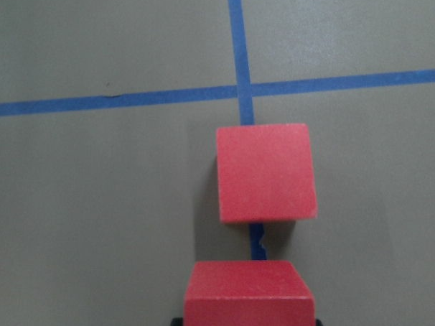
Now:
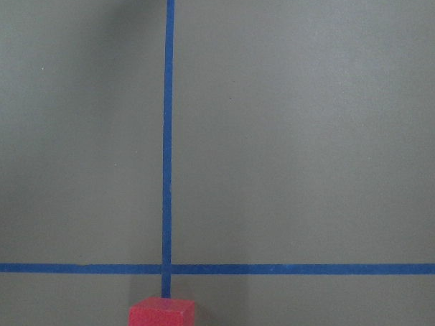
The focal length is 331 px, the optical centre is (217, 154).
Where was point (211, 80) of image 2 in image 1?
out of view
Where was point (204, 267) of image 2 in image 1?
[300, 83]
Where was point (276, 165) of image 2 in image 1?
out of view
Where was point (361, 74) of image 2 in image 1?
out of view
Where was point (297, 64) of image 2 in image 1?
out of view
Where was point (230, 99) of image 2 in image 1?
out of view
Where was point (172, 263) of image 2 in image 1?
[252, 82]
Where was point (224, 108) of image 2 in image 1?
out of view
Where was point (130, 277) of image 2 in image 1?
[190, 106]
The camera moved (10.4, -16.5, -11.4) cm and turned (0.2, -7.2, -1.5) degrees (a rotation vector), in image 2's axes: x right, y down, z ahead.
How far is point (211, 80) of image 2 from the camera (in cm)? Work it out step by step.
In image 1: out of view, so can't triangulate
Depth ≈ 38.7 cm
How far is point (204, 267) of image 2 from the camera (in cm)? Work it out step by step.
In image 1: (300, 83)
Lens distortion: small
With the camera's turn undone = (300, 83) rotated by (-0.2, 7.2, 1.5) degrees = (348, 84)
Shift in y = 84 − 267 = -183 px
Pixels from centre = 84 − 154 = -70 px
Depth = (focal length × move down − pixels from centre × move ahead) ÷ shift = (331 × (-16.5) − (-70) × (-11.4)) ÷ (-183) = (-5461.5 − 798) ÷ (-183) = -6259.5 ÷ (-183) = 34.2 cm
